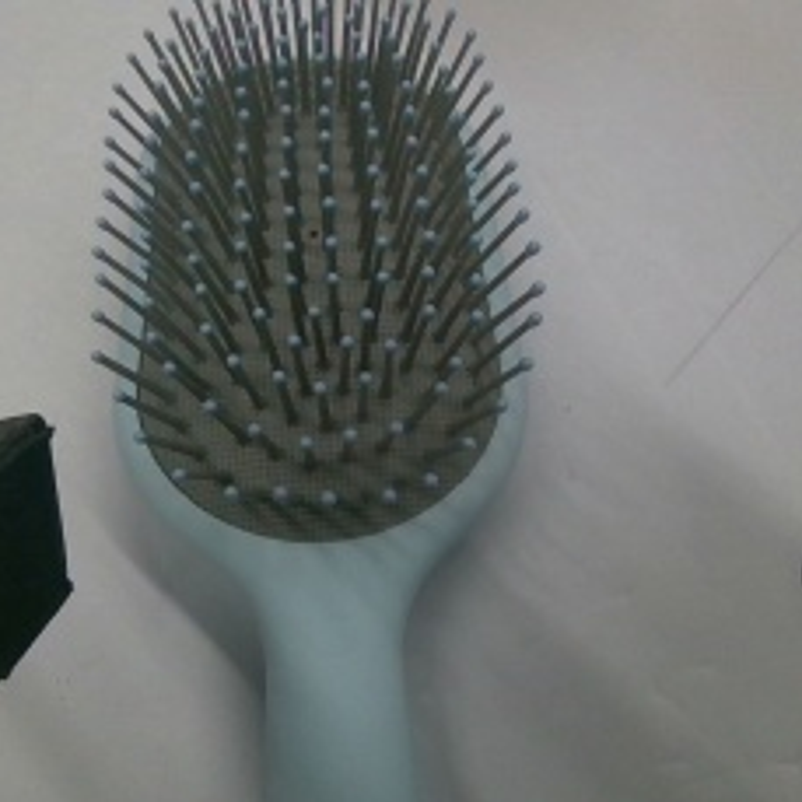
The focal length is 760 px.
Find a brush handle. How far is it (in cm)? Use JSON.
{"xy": [341, 775], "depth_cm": 10.2}
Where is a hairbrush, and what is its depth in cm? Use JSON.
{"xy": [323, 320], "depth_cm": 12.5}
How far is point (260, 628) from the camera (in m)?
0.11
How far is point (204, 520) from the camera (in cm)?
11.6
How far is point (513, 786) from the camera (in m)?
0.12
